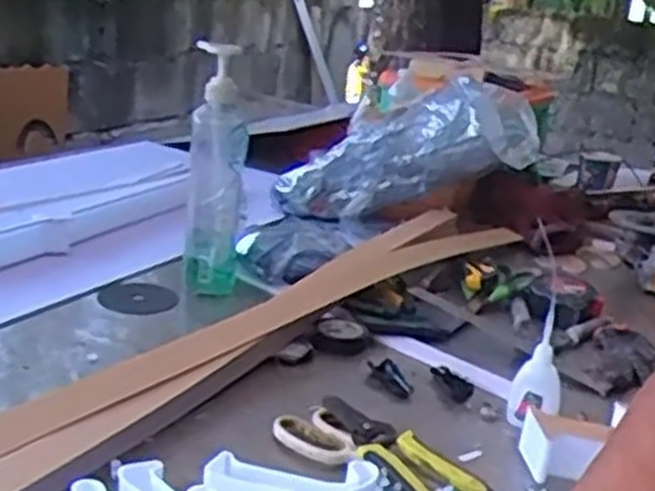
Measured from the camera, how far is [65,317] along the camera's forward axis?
36.41 inches

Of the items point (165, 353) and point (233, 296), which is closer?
point (165, 353)

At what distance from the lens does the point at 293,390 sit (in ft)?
2.83

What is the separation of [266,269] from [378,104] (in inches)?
23.96

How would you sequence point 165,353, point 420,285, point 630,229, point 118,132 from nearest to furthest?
point 165,353 < point 420,285 < point 630,229 < point 118,132

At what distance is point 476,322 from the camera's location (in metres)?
1.05

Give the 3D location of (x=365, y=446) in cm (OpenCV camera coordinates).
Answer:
(3.0, 16.1, 71.4)

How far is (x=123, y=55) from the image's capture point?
8.728ft

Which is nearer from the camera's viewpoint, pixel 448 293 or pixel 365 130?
pixel 448 293

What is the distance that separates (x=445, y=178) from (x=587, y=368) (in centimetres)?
46.4

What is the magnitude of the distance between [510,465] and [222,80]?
531mm

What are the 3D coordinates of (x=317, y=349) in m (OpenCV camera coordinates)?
(-0.010, 0.108, 0.928)

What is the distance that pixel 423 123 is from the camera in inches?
51.51

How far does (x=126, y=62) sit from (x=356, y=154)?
1544 millimetres

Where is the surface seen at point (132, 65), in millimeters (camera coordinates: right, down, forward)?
(-599, -554, 2722)

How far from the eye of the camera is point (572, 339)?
103.1 cm

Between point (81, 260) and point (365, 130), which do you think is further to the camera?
point (365, 130)

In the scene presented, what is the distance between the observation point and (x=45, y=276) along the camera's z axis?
1062 millimetres

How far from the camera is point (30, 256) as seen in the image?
1.05m

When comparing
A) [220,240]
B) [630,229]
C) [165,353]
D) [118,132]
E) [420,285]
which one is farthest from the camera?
[118,132]

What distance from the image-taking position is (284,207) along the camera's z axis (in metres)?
1.38

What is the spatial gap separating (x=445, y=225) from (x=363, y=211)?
129 millimetres

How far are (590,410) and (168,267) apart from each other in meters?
0.53
